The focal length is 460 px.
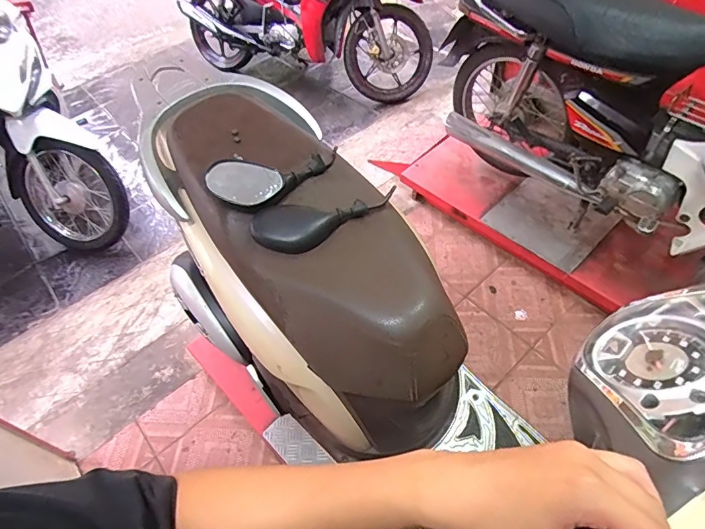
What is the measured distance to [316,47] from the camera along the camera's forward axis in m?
2.701

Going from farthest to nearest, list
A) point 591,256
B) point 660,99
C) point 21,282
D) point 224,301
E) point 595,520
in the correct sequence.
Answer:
1. point 21,282
2. point 591,256
3. point 660,99
4. point 224,301
5. point 595,520

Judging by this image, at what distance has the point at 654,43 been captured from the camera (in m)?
1.203

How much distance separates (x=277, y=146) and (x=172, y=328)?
1115 mm

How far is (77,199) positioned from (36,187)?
0.271 meters

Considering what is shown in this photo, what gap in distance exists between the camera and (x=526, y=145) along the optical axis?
5.759 ft

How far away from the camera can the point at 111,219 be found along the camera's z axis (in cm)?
218.7

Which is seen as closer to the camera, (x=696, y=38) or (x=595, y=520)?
(x=595, y=520)

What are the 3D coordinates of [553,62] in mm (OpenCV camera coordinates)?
(635, -639, 1457)

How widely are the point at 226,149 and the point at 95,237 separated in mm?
1616

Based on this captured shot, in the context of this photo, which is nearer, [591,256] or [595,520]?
[595,520]

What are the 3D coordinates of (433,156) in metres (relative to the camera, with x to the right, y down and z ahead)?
(0.368, -0.490, 2.078)

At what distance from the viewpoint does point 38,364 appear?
5.635ft

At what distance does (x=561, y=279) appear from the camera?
5.616ft

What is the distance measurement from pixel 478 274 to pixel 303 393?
1.138m

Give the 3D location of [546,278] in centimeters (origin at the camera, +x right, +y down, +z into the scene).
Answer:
(74.1, 5.4, 175.7)

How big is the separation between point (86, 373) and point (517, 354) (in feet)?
5.109

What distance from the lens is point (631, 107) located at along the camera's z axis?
4.573 feet

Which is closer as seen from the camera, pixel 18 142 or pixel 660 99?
pixel 660 99

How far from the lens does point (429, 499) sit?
0.286 m

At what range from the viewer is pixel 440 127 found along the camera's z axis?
2.222 meters

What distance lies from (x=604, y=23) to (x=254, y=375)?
50.47 inches

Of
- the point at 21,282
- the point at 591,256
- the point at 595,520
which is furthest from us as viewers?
the point at 21,282
